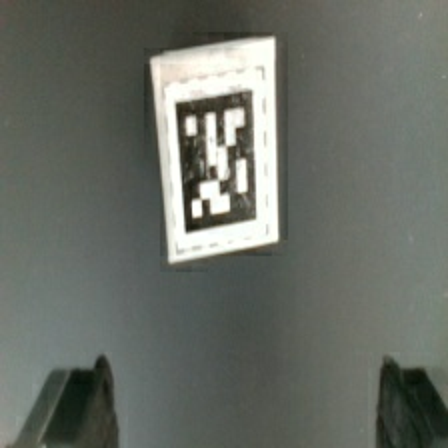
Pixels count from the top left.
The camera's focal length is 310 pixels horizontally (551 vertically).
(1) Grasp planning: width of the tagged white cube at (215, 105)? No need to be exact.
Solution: Around 3 centimetres, I'd say.
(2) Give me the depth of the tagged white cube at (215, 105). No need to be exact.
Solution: It's about 8 centimetres away.
